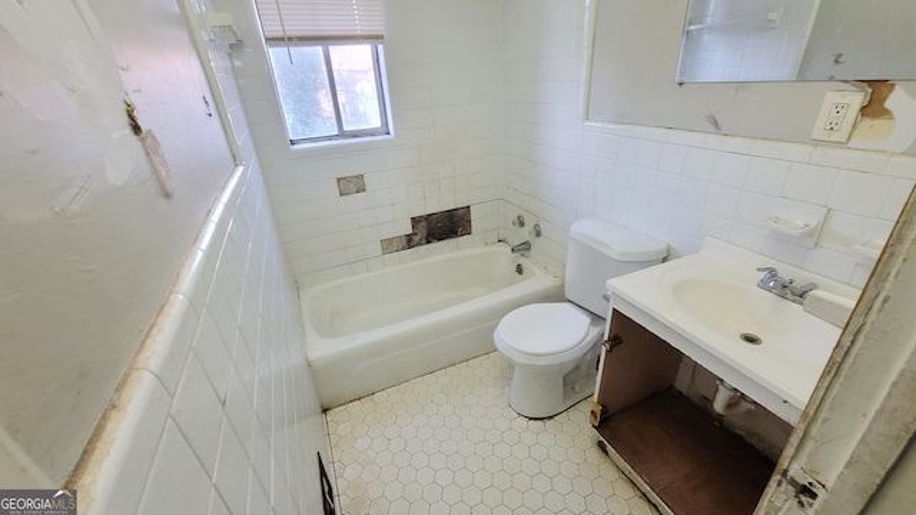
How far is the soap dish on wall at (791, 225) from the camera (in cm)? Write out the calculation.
Edge pixels: (763, 221), (818, 239)
Physical span ≈ 17.3 cm
Span in pixels = √((818 - 763)² + (239 - 221)²) = 58 px
Focal length ≈ 380 px
Depth = focal length · physical span / span in pixels = 380 · 17.3 / 58 = 113.3 cm
